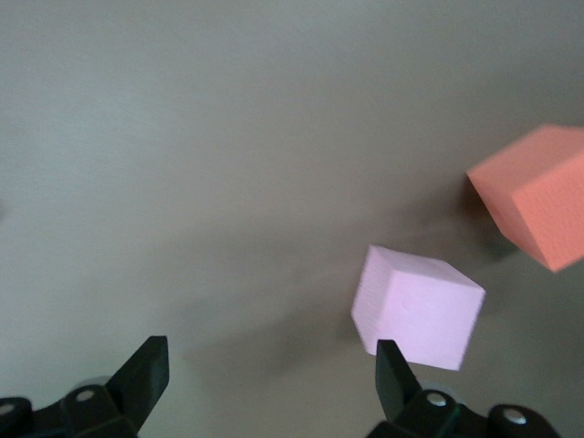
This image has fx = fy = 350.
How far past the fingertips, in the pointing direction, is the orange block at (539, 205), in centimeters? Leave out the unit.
4.3

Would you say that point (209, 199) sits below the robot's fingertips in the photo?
no

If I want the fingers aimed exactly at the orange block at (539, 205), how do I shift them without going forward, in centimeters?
right by 15.0 and up by 6.9

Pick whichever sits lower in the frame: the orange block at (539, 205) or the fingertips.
the fingertips

